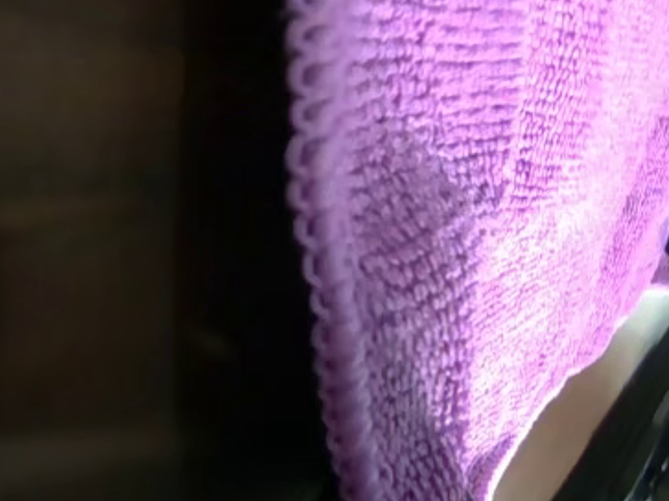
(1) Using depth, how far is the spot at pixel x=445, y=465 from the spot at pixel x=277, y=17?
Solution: ~54 mm
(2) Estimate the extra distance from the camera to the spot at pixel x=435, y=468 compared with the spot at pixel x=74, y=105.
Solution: ~30 mm
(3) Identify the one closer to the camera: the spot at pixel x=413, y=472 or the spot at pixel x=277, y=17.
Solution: the spot at pixel x=277, y=17
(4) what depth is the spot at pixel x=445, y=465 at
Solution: ~72 mm
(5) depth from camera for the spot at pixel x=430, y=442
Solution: ~71 mm
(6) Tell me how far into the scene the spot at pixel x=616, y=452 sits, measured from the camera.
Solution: ~333 mm
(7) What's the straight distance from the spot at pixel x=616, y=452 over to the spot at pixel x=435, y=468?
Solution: ~316 mm
